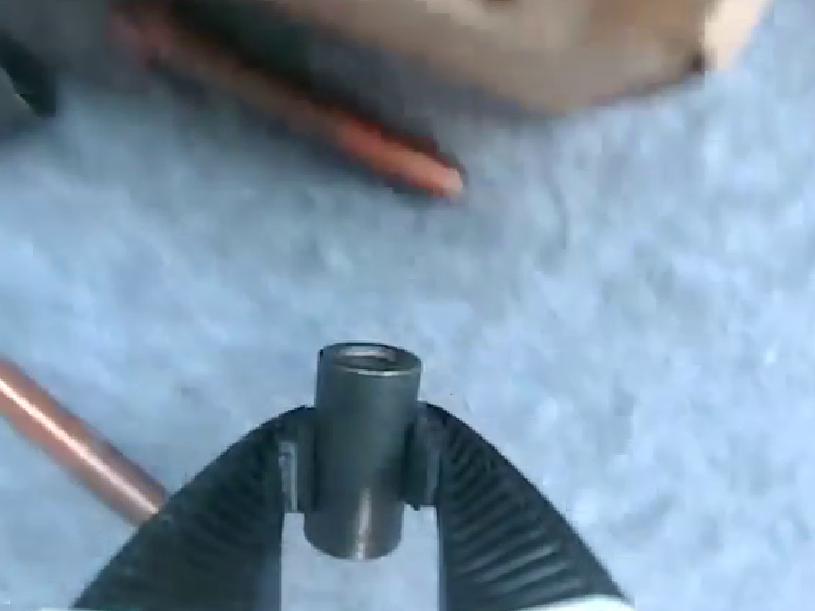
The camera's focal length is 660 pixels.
Estimate the camera-relative 3D coordinates of the copper bolt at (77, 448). Units: centimetres. Axes: x forward, y right, z down. Answer: (14.6, -7.4, 3.4)
Give the 3D coordinates of the dark cylinder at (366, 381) relative to the camera origin, in centimetres, with the axis convention x forward, y right, z down. Answer: (10.9, -0.8, 1.5)
